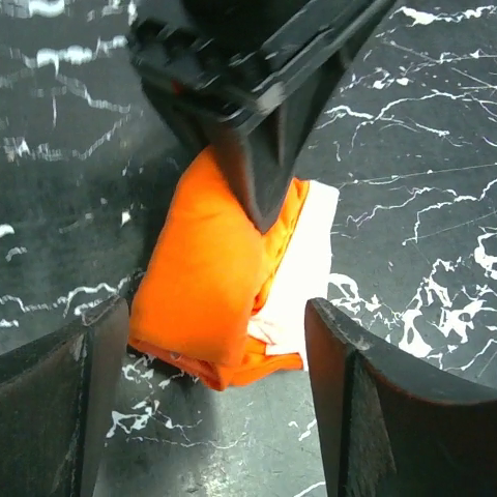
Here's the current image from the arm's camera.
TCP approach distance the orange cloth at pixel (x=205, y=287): 2.4 centimetres.
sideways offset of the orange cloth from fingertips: Left by 0.5 centimetres.
